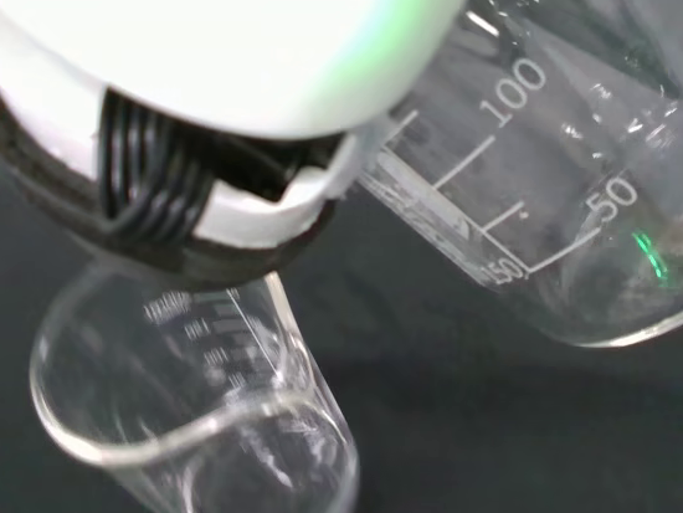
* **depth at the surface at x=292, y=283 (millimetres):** 329
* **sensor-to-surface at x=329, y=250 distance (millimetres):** 337
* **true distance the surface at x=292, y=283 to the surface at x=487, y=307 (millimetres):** 85
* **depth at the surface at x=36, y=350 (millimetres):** 337
